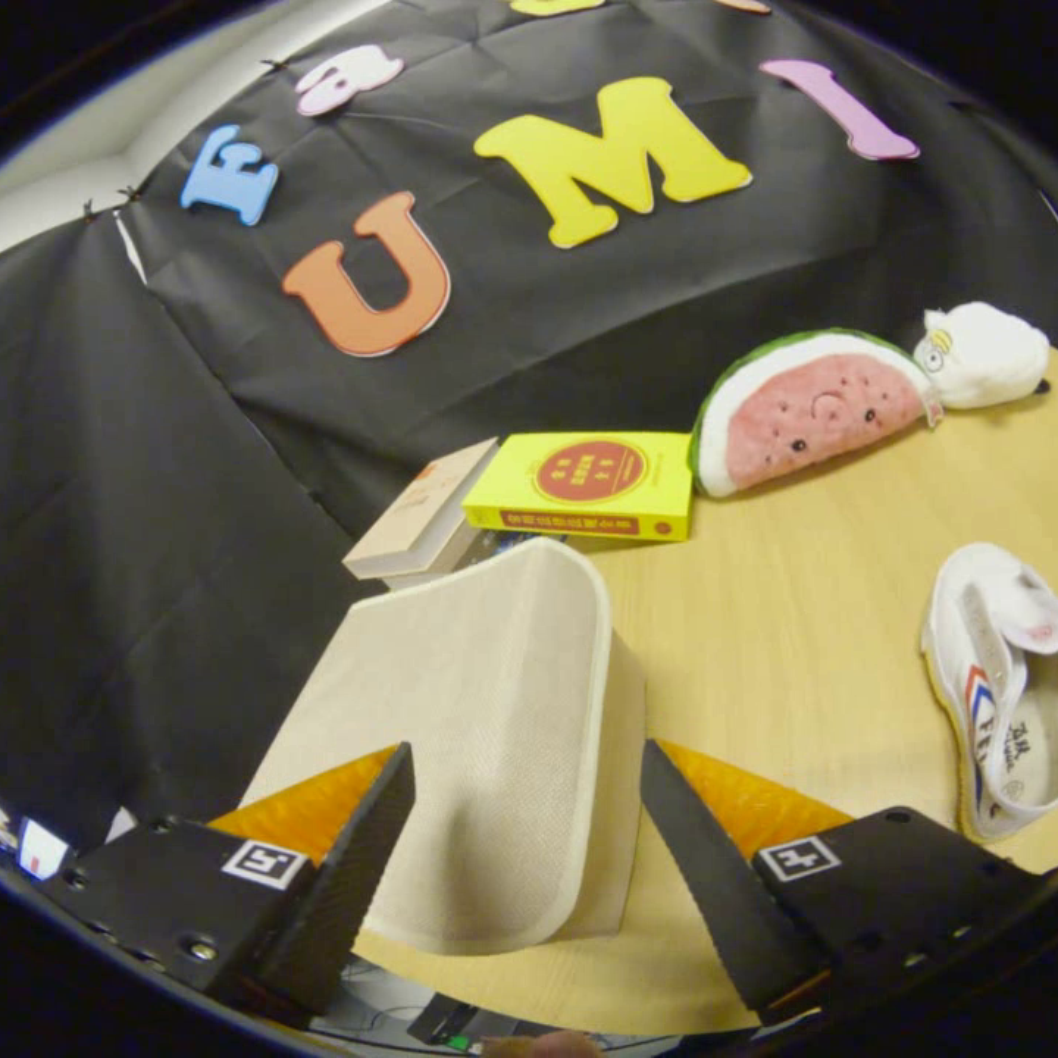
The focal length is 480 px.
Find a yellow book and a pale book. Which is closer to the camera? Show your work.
Yellow book: at (591, 484), depth ≈ 52.0 cm
Pale book: at (425, 515), depth ≈ 59.6 cm
Comparison: 52.0 < 59.6
Closer: yellow book
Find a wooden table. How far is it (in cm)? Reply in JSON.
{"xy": [804, 617], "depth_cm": 32.6}
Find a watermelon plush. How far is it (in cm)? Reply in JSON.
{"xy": [811, 406], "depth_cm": 39.6}
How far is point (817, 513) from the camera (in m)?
0.407
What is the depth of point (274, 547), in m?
0.898
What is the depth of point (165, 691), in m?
0.673
